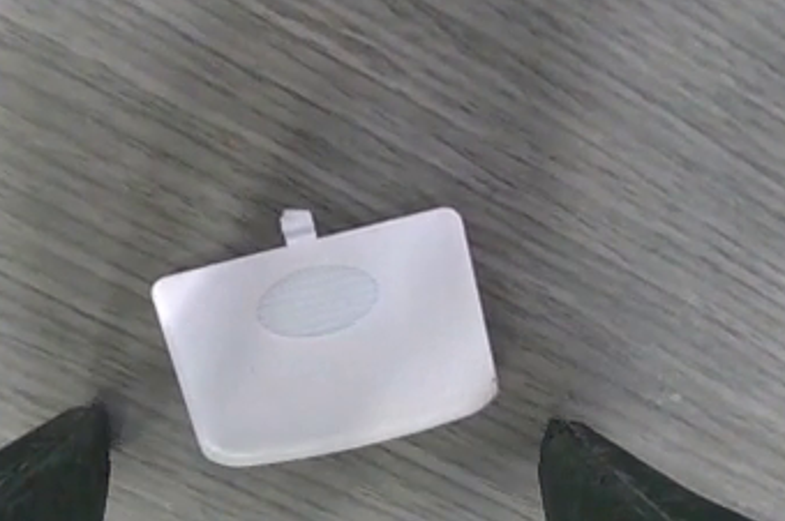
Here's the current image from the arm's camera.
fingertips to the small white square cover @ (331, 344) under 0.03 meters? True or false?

True.

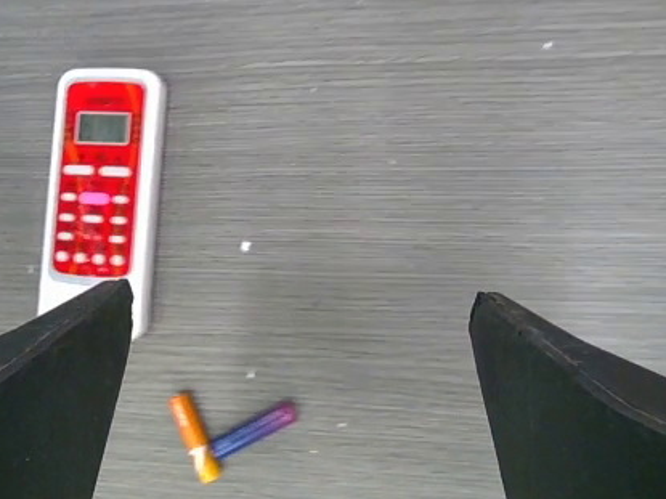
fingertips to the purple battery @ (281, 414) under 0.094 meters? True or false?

False.

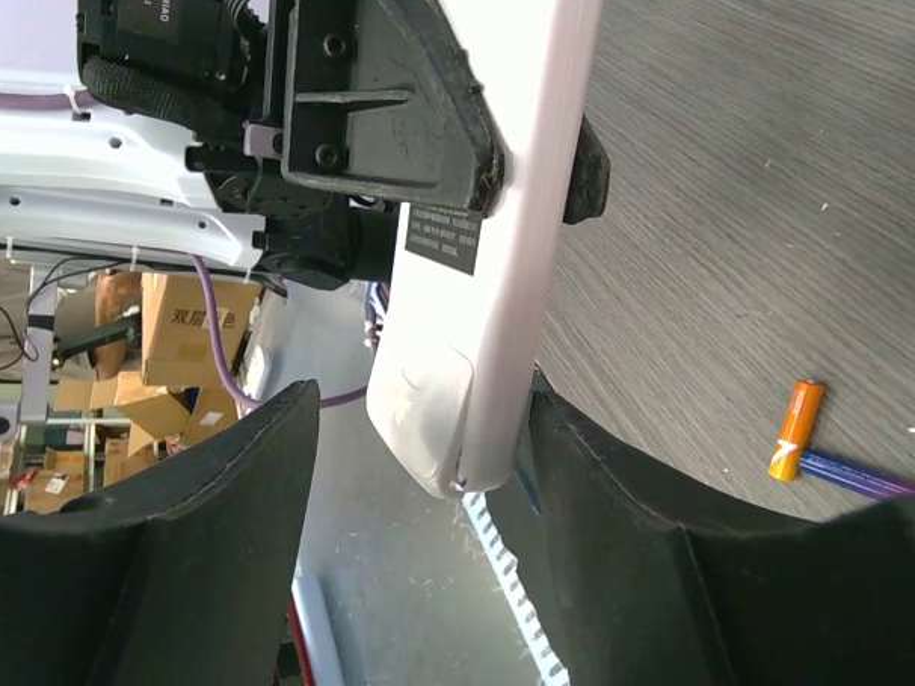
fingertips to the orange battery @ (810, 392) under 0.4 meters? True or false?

True.

